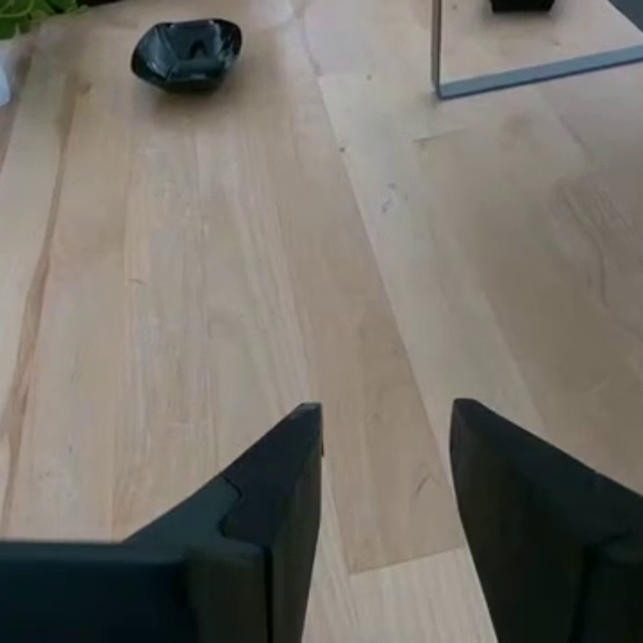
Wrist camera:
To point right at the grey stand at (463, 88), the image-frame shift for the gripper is up.
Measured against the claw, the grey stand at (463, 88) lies right.
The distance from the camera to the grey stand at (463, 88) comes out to 397 millimetres.
